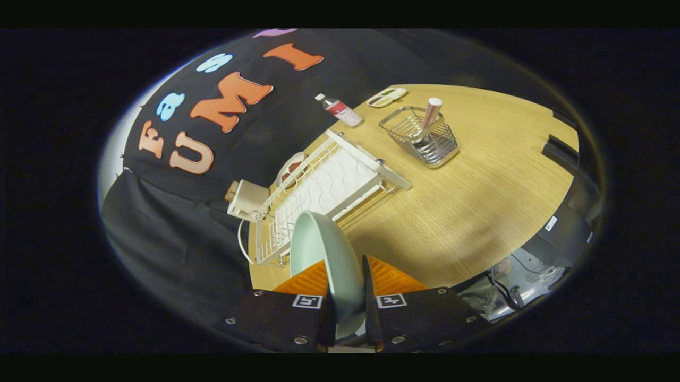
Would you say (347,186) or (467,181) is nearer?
(467,181)

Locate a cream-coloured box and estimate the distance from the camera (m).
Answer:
[247, 199], 0.627 m

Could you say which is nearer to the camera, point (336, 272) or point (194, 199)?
point (336, 272)

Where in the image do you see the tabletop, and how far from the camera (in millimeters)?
[478,201], 187 millimeters

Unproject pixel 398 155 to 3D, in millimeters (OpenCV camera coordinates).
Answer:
(110, -98, 333)

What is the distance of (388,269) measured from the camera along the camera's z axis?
0.115 metres

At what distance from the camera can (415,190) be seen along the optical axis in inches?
10.53

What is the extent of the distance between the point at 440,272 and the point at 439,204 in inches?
4.39

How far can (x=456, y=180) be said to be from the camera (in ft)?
0.731

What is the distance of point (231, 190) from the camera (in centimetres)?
62.8

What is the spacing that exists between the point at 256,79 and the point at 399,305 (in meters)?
0.844

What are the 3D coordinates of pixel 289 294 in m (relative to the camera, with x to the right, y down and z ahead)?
(-0.029, 0.059, 0.076)

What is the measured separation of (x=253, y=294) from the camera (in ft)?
0.230

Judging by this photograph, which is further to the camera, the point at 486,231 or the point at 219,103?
the point at 219,103

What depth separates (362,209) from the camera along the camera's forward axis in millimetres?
329

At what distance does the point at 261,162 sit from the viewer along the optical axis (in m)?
0.805

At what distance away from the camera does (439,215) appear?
0.222m

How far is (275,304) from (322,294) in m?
0.029

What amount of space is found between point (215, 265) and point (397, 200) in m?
1.153
